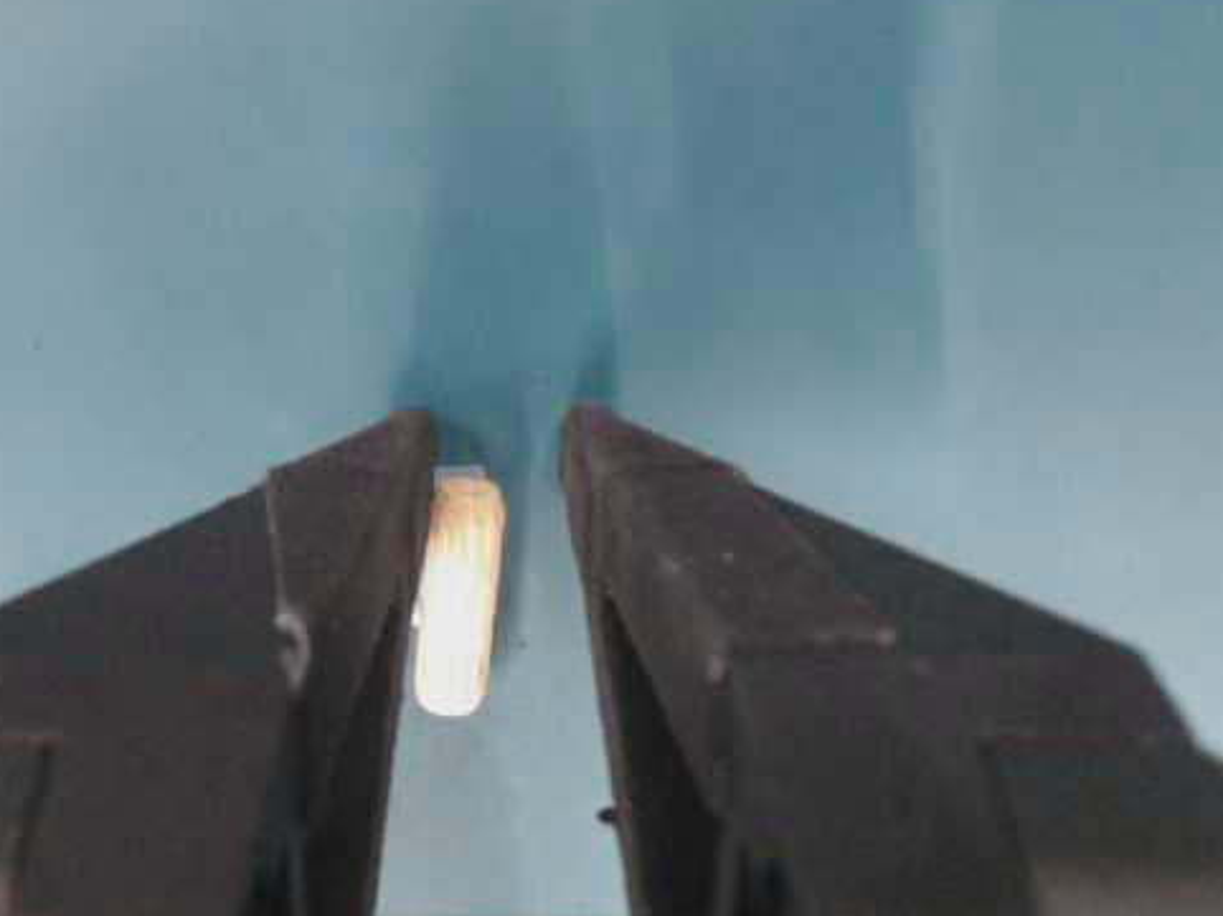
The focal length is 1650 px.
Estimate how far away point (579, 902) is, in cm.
18.1
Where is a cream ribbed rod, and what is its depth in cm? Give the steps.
Position in the image: (457, 589)
Opposite edges: (441, 713), (479, 465)
Size in the image = sqrt((479 - 441)**2 + (713 - 465)**2) = 251 px
Actual size ~ 2.4 cm
Depth = focal length * actual size / size in the image = 1650 * 2.4 / 251 = 15.8 cm
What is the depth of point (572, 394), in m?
0.16
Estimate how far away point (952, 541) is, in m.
0.17
